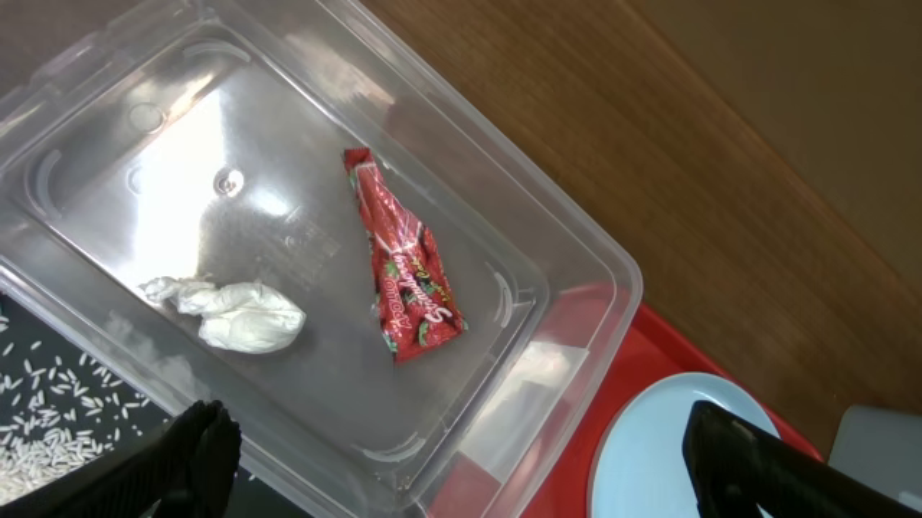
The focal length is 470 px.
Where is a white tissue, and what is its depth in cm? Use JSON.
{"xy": [251, 318], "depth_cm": 24.7}
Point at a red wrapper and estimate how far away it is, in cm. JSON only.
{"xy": [421, 317], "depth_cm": 29.6}
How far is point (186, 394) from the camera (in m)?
0.188
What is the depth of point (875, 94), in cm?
52.1
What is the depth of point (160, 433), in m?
0.076
